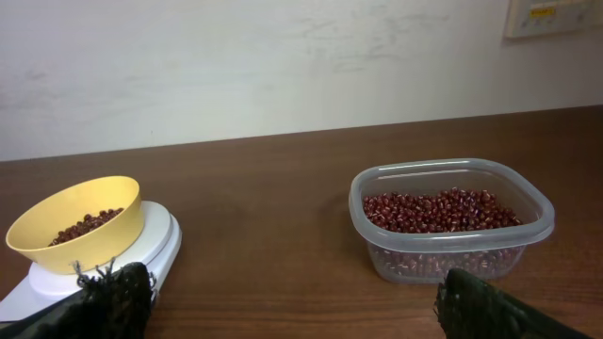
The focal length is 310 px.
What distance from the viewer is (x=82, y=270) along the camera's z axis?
0.29m

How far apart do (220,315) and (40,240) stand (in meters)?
0.21

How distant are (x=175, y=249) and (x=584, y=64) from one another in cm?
73.3

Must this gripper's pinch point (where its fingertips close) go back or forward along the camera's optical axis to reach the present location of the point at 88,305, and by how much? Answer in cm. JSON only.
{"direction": "back", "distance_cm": 2.7}

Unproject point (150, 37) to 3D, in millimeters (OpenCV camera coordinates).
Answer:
(-269, -239, 549)

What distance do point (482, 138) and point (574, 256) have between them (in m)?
0.27

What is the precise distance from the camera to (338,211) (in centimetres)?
39.3

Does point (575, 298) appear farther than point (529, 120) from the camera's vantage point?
No

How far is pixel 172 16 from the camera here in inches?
20.90

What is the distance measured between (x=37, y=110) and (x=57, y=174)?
0.15m

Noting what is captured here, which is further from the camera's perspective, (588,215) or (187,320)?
(588,215)

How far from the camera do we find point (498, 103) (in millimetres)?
583

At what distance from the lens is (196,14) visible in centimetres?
52.8

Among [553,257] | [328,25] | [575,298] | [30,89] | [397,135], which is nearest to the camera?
[575,298]

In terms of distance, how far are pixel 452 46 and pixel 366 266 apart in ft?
1.44

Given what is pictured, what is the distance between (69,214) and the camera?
1.146 ft

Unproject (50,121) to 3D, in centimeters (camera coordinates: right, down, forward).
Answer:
(-52.5, -10.0, 64.0)

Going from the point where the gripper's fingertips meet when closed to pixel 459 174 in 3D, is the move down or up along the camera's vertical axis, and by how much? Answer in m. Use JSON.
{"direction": "up", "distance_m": 0.029}

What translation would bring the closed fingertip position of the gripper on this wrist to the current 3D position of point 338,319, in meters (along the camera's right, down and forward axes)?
(0.035, 0.095, 0.168)

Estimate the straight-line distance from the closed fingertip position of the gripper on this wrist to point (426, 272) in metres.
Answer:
0.21

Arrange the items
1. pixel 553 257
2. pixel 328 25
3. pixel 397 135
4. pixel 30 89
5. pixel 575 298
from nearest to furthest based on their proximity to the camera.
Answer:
pixel 575 298, pixel 553 257, pixel 328 25, pixel 397 135, pixel 30 89

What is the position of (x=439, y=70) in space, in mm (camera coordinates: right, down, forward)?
(258, -181, 558)

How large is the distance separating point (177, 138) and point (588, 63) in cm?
79.0

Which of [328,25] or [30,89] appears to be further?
[30,89]

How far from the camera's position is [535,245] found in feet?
1.00

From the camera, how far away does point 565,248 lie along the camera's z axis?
0.30 meters

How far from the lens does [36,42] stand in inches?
22.12
